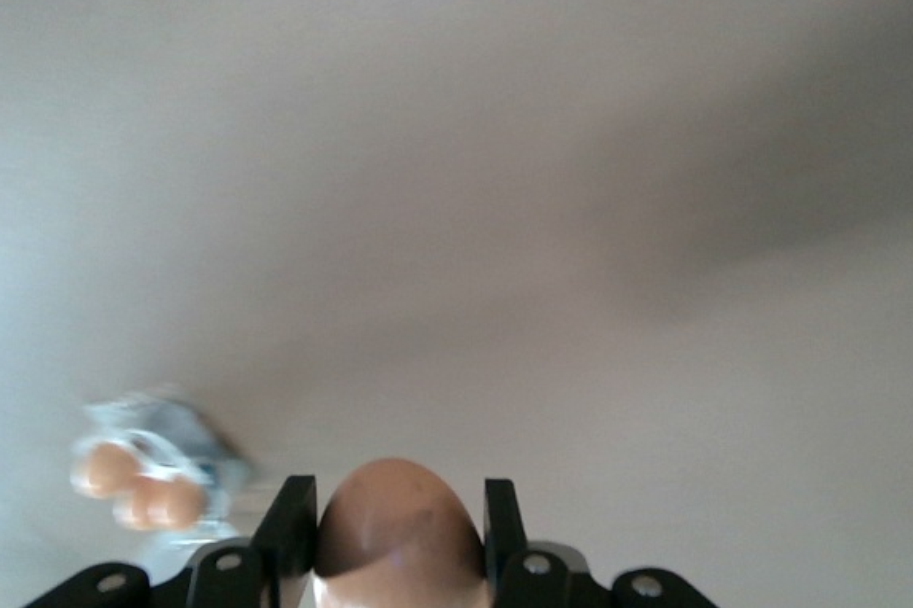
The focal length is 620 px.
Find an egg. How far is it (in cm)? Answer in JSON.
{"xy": [108, 468], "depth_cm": 45.3}
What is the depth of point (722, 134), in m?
0.220
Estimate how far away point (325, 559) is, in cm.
15.8
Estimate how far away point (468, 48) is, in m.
0.230
